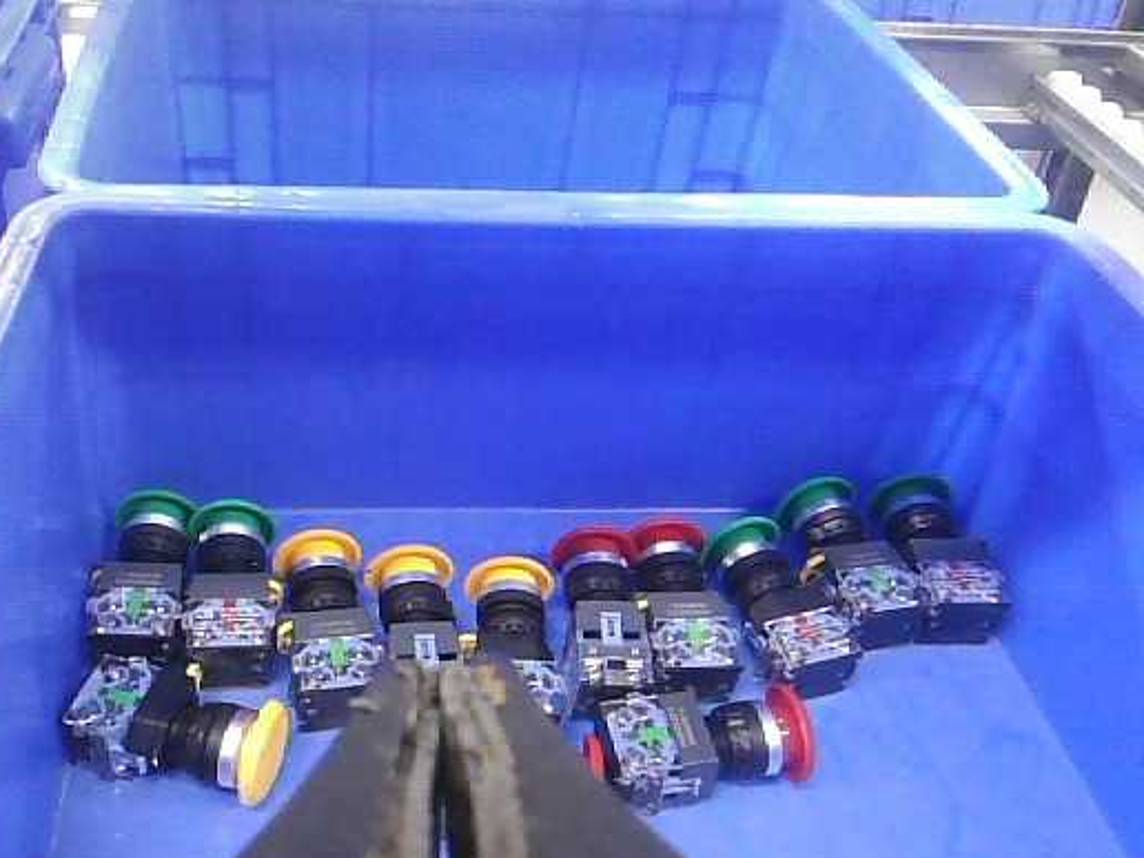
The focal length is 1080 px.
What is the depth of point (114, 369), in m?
0.447
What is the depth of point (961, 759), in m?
0.439
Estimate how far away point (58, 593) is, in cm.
40.2
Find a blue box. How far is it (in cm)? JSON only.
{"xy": [236, 100], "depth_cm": 71.0}
